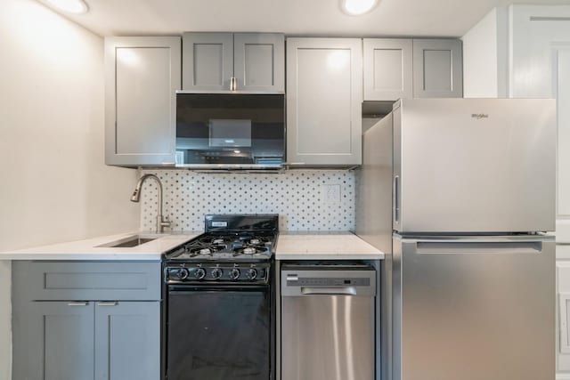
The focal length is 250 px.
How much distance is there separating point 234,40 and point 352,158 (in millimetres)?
1114

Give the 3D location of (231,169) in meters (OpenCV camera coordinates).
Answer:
(-0.40, -0.15, 1.88)

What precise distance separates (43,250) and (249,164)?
120cm

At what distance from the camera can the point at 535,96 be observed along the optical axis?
1411 millimetres

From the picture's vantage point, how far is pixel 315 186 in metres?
2.07

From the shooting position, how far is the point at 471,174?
114 centimetres

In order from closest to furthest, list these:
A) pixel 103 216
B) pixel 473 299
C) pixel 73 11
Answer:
1. pixel 473 299
2. pixel 73 11
3. pixel 103 216

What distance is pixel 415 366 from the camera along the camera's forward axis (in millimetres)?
1143

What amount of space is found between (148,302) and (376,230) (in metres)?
1.29

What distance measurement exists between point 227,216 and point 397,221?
1.26 meters

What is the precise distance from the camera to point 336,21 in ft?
5.14

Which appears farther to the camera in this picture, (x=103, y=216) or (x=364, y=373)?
(x=103, y=216)

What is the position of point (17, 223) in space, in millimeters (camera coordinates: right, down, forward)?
(-1427, 180, 1352)

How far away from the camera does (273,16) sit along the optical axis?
1533 millimetres

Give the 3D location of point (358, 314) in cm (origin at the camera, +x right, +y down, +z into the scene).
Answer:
(38, 65, 131)

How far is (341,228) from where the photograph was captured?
207 cm

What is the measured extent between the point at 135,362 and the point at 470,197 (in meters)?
1.81

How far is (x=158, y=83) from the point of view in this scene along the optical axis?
1699mm

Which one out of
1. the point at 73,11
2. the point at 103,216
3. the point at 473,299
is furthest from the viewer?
the point at 103,216

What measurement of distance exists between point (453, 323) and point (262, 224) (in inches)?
51.1

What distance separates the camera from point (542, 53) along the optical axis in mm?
1420

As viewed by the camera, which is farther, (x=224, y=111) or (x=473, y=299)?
(x=224, y=111)
